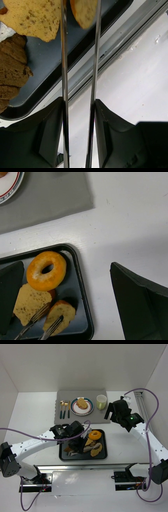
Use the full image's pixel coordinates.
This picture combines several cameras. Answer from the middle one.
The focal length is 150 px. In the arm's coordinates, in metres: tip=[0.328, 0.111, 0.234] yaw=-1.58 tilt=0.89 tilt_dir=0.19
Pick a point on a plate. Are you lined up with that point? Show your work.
Plate: pixel (8, 187)
Going straight down, the gripper lands at: (92, 254)
Gap right in the image ≈ -0.210 m
Gap up in the image ≈ 0.168 m
Image right, in the arm's axes = (cos(yaw), sin(yaw)) = (cos(-1.58), sin(-1.58)) = (-0.009, -1.000)
Image up, in the arm's axes = (-sin(yaw), cos(yaw)) = (1.000, -0.009)
Move = gap right · image right + gap up · image up = -0.210 · (-0.009, -1.000) + 0.168 · (1.000, -0.009) = (0.170, 0.208) m
New position = tip + move = (0.328, 0.111) + (0.170, 0.208) = (0.498, 0.319) m
Length of the move = √(0.170² + 0.208²) = 0.269 m
Lined up (within 0.02 m)? 0.269 ≥ 0.02, so no
